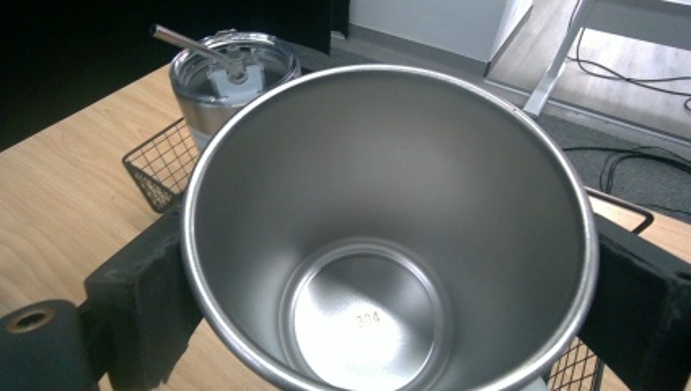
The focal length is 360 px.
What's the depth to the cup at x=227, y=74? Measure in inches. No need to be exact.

Around 9 inches

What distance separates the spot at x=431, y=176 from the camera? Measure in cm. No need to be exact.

Around 10 centimetres

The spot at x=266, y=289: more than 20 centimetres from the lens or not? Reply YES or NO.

NO

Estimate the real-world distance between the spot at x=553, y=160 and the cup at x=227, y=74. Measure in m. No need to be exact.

Around 0.22 metres

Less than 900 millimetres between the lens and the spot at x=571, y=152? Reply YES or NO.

NO

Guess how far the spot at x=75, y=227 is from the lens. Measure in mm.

Around 355 millimetres

